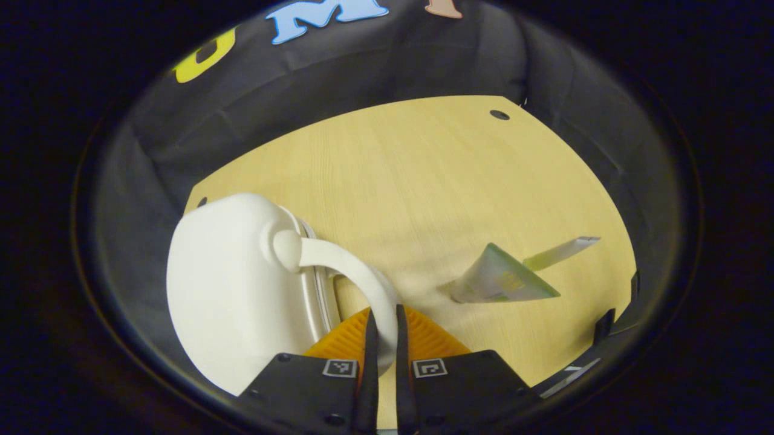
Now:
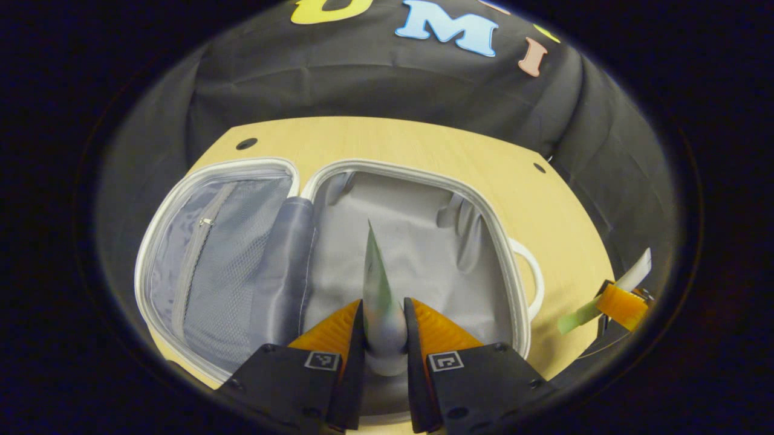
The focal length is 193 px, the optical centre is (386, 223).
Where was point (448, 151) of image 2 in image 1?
[354, 143]
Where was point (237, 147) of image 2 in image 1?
[197, 206]
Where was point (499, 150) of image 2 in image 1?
[436, 111]
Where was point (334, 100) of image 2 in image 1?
[263, 124]
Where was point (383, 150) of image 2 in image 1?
[285, 172]
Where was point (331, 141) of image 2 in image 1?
[250, 177]
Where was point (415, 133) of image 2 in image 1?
[325, 134]
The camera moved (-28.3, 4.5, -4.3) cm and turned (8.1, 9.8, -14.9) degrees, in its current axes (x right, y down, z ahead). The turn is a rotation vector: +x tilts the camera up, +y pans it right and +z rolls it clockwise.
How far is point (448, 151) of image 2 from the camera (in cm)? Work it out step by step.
Same point in image 1: (354, 143)
Lens distortion: too large to triangulate
Depth ~ 50.3 cm
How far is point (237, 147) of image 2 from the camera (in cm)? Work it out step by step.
Same point in image 1: (197, 206)
Lens distortion: too large to triangulate
Depth ~ 38.3 cm
